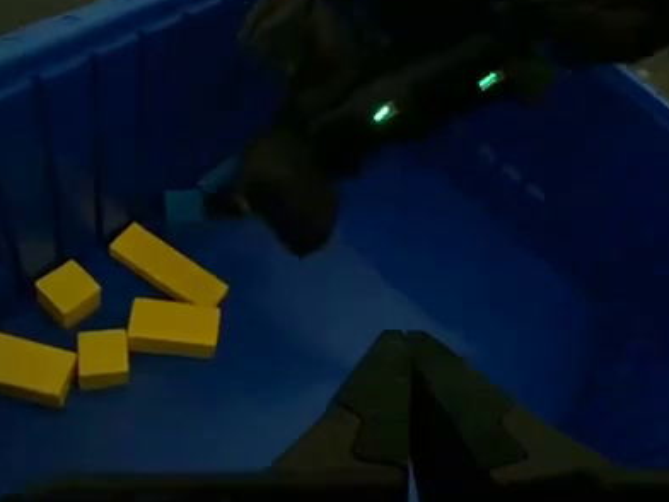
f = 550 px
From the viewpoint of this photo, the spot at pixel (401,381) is 8.0 cm away.
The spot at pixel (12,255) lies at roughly 33.0 cm from the camera.
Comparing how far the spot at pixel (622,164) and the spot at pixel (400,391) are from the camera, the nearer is the spot at pixel (400,391).
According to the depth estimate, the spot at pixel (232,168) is 49.2 cm from the camera.
